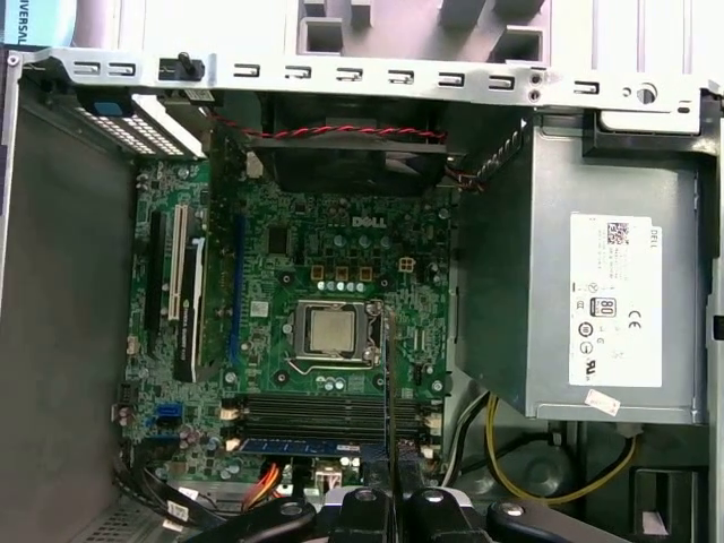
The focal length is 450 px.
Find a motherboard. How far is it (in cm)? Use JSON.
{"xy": [265, 350], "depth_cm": 34.0}
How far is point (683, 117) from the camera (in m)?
0.194
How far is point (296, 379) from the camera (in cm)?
34.0
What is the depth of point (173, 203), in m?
0.345
